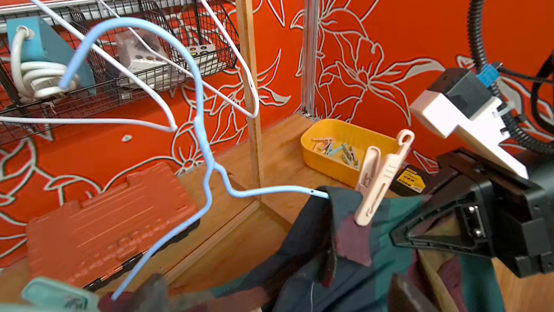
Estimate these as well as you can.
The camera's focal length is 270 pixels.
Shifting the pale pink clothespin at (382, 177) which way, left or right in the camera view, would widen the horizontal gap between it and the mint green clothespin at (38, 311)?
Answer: right
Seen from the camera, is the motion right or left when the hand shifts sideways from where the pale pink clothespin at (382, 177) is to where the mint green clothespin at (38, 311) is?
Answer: left
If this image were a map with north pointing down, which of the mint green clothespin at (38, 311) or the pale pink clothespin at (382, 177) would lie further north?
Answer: the mint green clothespin
